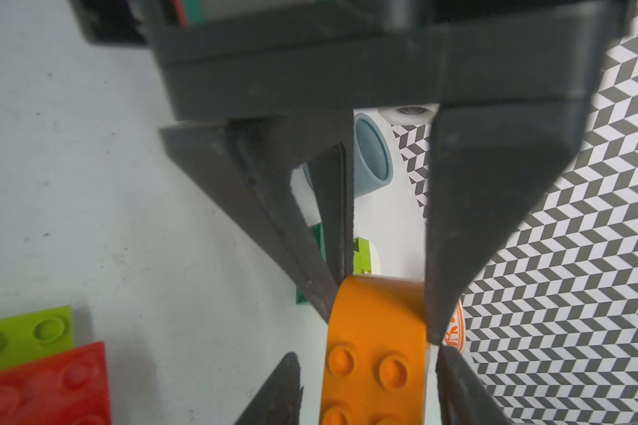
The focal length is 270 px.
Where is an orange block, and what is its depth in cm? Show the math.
Position in the image: (377, 341)
Endpoints: (326, 355), (424, 361)
Size in pixels = sqrt((424 - 326)**2 + (361 - 355)**2) = 98 px
Physical size ~ 3.2 cm
Distance = focal length * physical size / size in pixels = 270 * 3.2 / 98 = 8.8 cm
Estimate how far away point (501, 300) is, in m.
0.536
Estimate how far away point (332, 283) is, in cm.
9.7
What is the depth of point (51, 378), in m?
0.091
